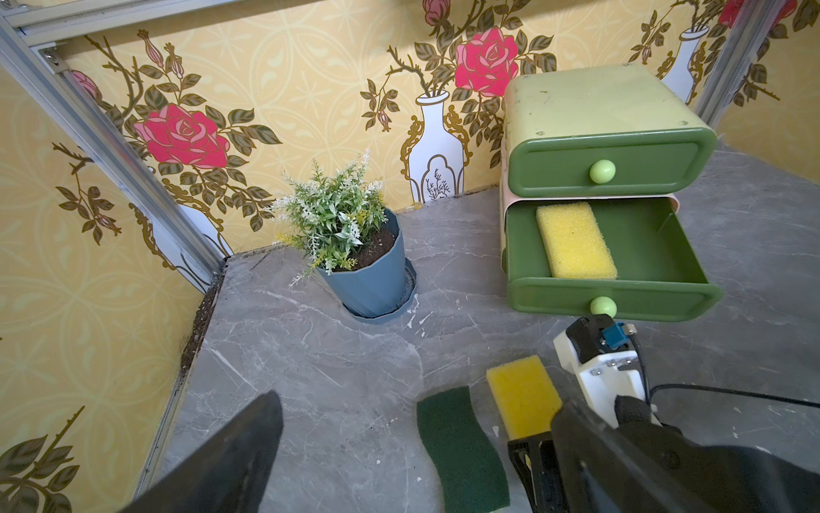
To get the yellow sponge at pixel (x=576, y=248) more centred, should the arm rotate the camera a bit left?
No.

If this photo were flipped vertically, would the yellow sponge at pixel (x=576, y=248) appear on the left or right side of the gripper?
Right.

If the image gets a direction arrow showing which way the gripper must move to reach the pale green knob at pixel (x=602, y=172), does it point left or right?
Right.

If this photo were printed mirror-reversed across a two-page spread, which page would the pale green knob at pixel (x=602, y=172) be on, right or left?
Left.

